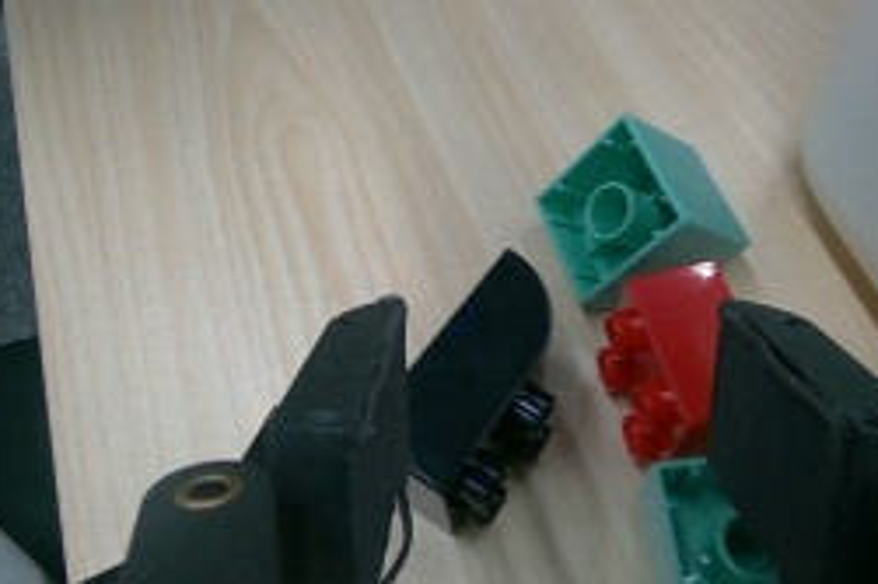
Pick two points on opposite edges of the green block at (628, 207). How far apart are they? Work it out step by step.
Physical size ≈ 3.9 cm
Edge pixels: (553, 243), (705, 172)
Size in pixels = √((705 - 553)² + (243 - 172)²) = 168 px
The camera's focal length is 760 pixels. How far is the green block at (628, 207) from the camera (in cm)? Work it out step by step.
Distance from the camera = focal length × physical size / size in pixels = 760 × 3.9 / 168 = 17.6 cm
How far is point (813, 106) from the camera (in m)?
0.176
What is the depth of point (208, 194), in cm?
19.9
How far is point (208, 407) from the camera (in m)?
0.169
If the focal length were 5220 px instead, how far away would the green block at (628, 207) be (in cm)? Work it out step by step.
Distance from the camera = focal length × physical size / size in pixels = 5220 × 3.9 / 168 = 121.2 cm
